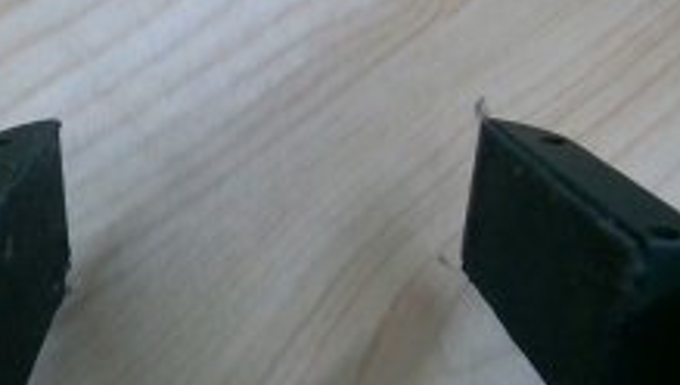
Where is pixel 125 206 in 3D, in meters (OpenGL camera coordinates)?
(-0.037, -0.002, -0.112)

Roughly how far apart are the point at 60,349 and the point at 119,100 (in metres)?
0.045

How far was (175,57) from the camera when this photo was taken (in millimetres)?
123

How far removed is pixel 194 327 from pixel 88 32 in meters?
0.059

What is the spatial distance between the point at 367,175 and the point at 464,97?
0.98 inches

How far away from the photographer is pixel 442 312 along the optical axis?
0.117 meters

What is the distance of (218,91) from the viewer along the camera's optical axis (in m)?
0.123

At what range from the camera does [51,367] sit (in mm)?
100

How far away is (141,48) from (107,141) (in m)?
0.020

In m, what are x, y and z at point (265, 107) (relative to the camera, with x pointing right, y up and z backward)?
(-0.014, 0.016, -0.123)

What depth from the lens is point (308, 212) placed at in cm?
11.8

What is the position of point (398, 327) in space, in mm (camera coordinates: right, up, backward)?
(9, -22, -115)

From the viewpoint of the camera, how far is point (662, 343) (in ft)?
0.259

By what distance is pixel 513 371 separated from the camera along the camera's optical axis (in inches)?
4.57

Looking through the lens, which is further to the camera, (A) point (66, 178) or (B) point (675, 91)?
(B) point (675, 91)

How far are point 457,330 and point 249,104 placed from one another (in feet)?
0.175

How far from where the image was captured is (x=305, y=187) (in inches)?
4.72

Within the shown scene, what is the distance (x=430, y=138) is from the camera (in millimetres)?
127

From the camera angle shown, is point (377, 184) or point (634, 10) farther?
point (634, 10)

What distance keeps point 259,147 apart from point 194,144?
12mm
